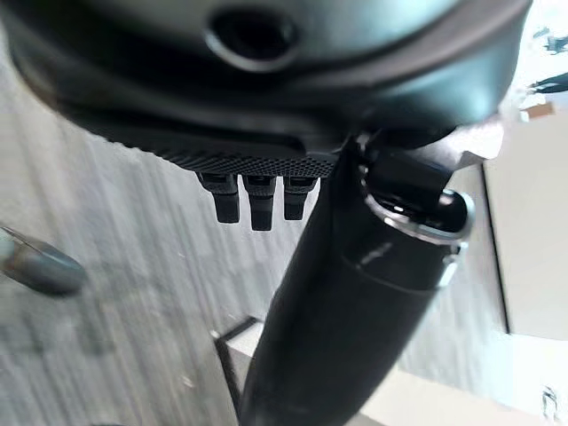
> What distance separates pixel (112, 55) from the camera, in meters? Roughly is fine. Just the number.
0.04
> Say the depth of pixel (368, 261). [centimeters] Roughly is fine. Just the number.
7
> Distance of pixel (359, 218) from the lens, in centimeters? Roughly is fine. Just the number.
7
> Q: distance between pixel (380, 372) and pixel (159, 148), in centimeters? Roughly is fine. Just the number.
9
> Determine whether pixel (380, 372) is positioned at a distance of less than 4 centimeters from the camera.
Nope
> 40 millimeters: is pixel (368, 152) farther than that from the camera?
Yep
